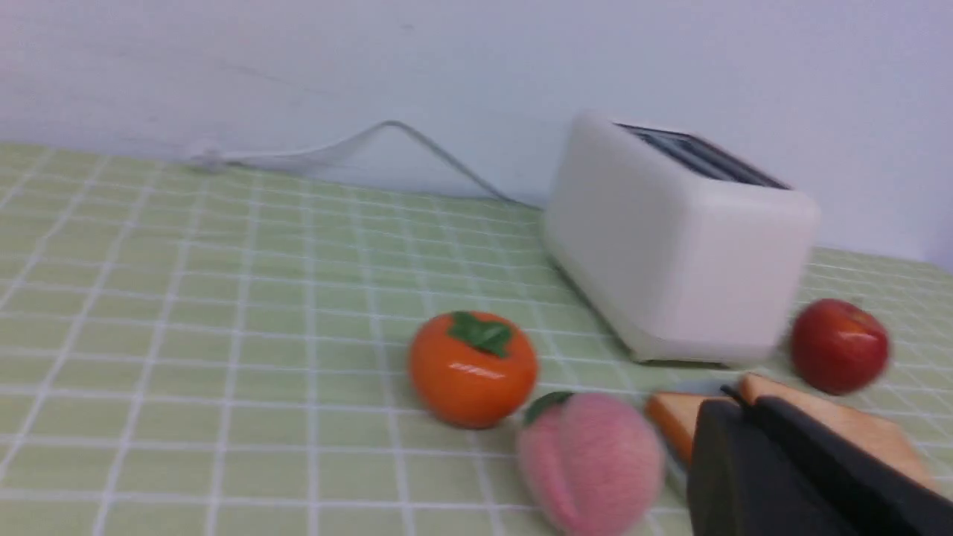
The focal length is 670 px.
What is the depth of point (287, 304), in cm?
50.6
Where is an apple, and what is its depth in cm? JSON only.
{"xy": [838, 336], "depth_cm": 56.1}
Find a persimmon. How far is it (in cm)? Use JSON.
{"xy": [471, 359], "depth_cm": 40.1}
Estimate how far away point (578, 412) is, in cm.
35.3
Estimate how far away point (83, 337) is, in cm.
42.0
